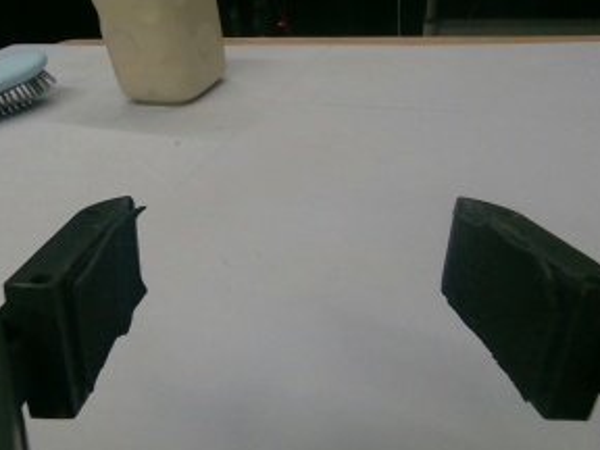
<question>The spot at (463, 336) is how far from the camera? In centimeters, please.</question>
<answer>17.0 cm.</answer>
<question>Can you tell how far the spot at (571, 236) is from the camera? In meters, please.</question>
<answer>0.208 m.</answer>
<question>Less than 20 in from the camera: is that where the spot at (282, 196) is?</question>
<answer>Yes.</answer>
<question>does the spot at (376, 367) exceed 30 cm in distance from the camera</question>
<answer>No.</answer>
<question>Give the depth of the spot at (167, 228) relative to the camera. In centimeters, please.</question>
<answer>23.4 cm.</answer>
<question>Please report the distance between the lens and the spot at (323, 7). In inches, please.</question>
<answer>68.5 in.</answer>
